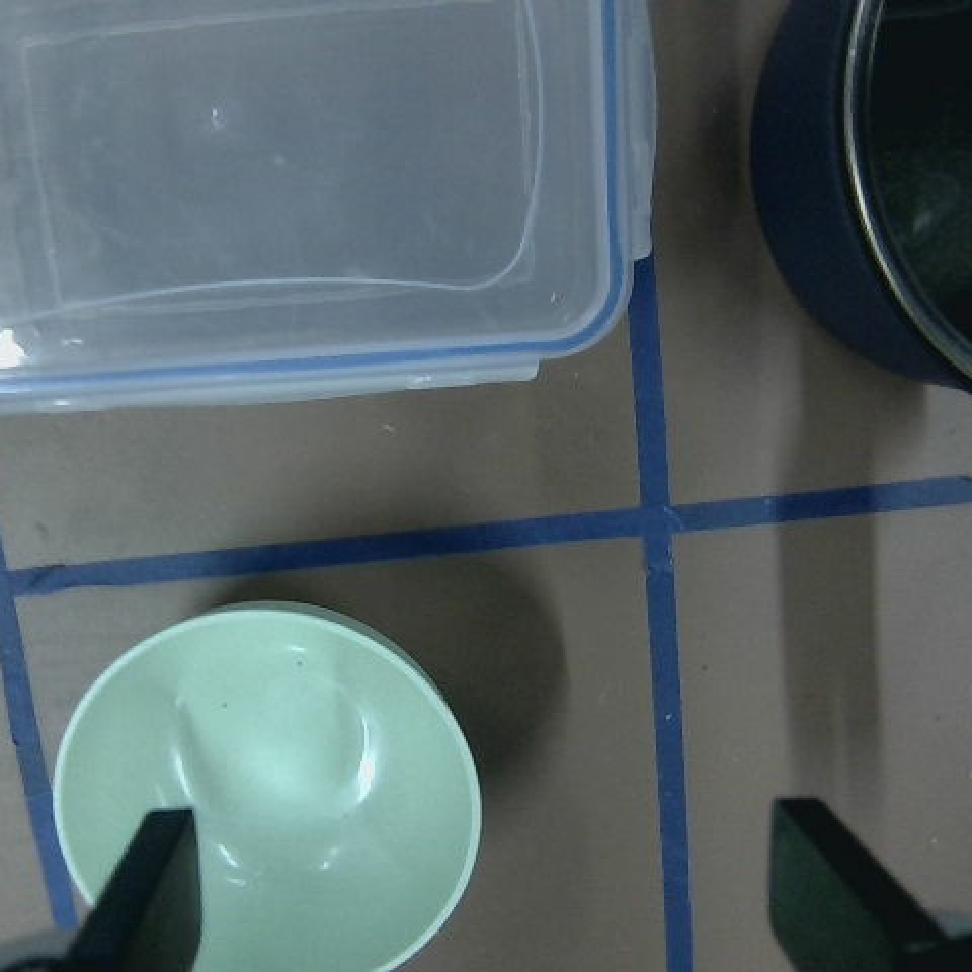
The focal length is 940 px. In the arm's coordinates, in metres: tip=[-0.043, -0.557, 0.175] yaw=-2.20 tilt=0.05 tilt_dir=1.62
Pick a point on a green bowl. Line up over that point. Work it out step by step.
Green bowl: at (316, 758)
Where the gripper would land: (464, 577)
Gap right in the picture ≈ -0.055 m
Gap up in the picture ≈ -0.067 m
Picture right, in the arm's axes = (cos(yaw), sin(yaw)) = (cos(-2.20), sin(-2.20)) = (-0.589, -0.808)
Picture up, in the arm's axes = (-sin(yaw), cos(yaw)) = (0.808, -0.589)
Move = gap right · picture right + gap up · picture up = -0.055 · (-0.589, -0.808) + (-0.067) · (0.808, -0.589) = (-0.022, 0.084) m
New position = tip + move = (-0.043, -0.557) + (-0.022, 0.084) = (-0.065, -0.473) m
Distance to move = √((-0.022)² + 0.084²) = 0.087 m
Lined up before the move (within 0.02 m)? 0.087 ≥ 0.02, so no
